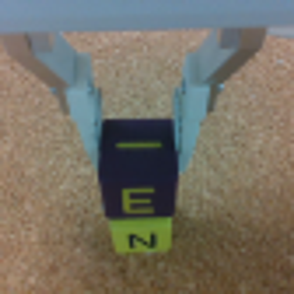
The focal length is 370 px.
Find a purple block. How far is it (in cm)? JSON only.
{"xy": [138, 169], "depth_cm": 16.7}
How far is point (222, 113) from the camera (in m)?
0.295
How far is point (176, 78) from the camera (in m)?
0.320
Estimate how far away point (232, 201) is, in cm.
24.8
